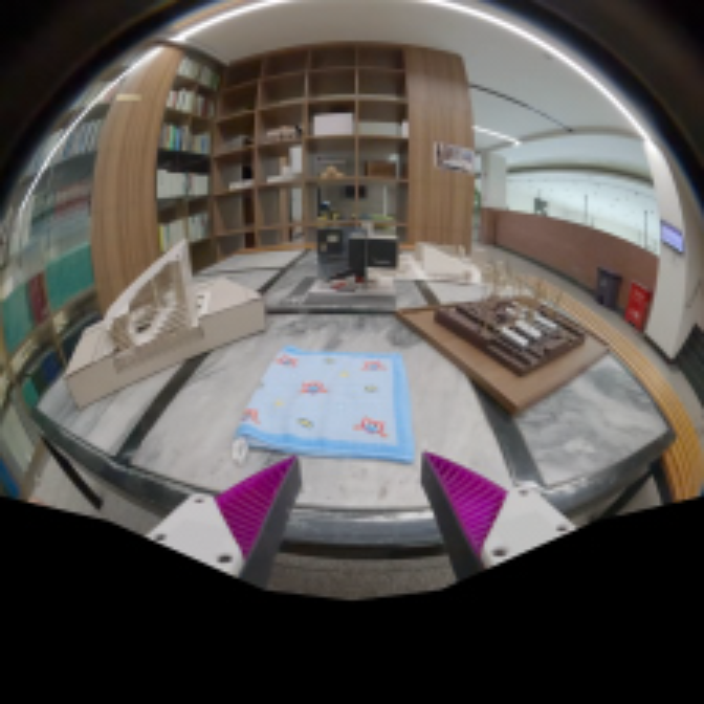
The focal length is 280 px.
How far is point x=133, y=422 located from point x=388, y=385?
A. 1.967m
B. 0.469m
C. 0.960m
B. 0.469m
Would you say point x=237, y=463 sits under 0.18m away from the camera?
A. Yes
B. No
B. No
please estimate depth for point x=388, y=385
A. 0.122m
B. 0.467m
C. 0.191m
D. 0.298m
B. 0.467m
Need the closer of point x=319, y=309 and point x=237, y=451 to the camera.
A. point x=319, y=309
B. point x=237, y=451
B. point x=237, y=451
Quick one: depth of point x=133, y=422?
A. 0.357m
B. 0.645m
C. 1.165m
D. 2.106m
A. 0.357m
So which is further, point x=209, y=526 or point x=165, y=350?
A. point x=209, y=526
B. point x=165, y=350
B. point x=165, y=350
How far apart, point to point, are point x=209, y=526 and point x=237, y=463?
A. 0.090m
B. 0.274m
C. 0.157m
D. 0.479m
B. 0.274m
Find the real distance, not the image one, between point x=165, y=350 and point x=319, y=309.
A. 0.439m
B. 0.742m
A. 0.439m
